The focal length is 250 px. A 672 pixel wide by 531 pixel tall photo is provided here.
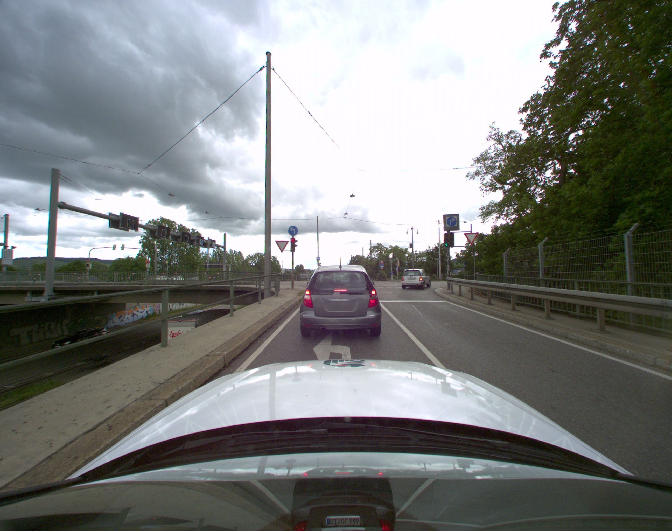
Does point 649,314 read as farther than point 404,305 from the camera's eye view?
No

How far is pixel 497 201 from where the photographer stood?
748 inches

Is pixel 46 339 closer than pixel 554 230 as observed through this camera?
No

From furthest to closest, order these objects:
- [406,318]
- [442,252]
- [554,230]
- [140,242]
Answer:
[140,242] → [442,252] → [554,230] → [406,318]

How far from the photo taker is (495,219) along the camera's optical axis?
20.4 meters

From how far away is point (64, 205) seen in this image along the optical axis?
17.3 meters

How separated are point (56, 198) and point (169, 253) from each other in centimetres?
7160

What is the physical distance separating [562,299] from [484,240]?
400 inches

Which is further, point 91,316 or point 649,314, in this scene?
point 91,316

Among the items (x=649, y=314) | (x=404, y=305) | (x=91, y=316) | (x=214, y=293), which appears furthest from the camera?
(x=91, y=316)

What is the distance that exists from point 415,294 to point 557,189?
24.8ft

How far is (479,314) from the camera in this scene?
776cm

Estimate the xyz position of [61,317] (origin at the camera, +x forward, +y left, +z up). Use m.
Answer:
(30.38, 33.74, -6.40)

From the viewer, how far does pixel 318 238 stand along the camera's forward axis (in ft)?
153

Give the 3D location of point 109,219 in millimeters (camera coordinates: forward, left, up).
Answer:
(20776, 19082, 3642)

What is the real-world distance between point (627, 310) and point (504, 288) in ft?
11.9

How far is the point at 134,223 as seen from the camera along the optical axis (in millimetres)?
22723

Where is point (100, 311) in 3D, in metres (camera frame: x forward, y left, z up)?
(35.32, 33.73, -6.61)

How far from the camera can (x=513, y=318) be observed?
22.8 ft

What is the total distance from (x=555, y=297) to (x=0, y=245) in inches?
2571

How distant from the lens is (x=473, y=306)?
9125 millimetres

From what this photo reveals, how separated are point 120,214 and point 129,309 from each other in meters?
27.4

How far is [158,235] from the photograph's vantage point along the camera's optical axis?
26070 millimetres
